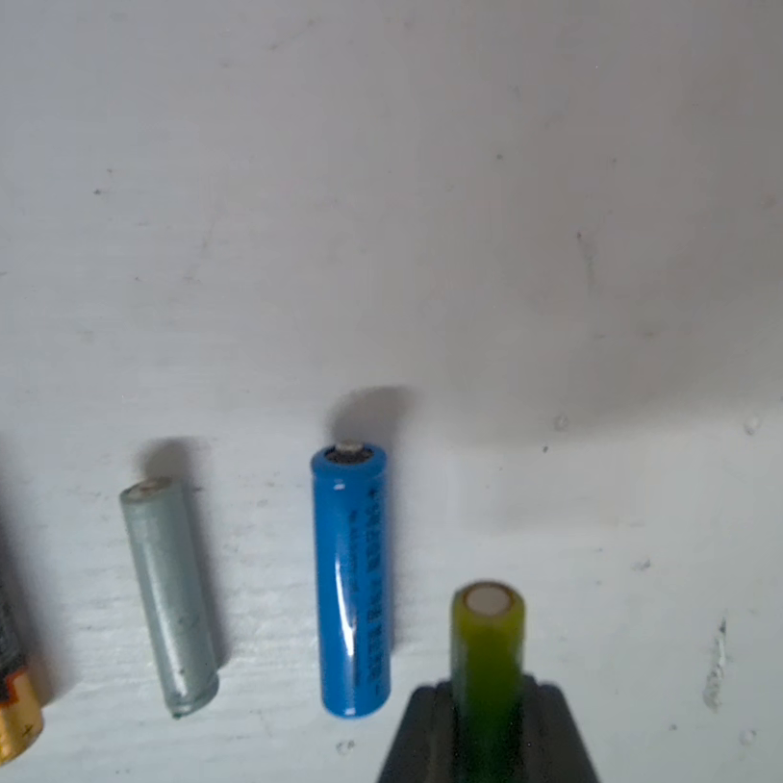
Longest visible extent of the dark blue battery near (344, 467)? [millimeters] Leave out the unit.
50

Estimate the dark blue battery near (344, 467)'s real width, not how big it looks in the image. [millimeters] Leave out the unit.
13

